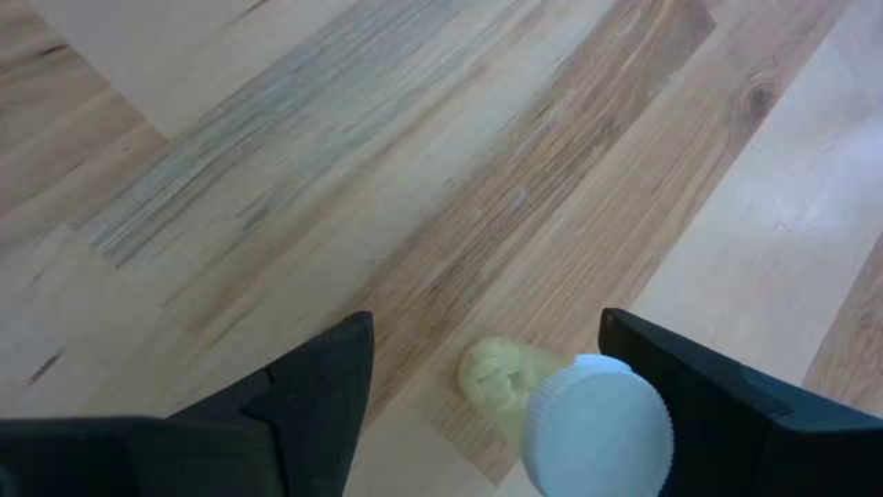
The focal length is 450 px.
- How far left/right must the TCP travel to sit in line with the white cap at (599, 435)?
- 0.013 metres to the right
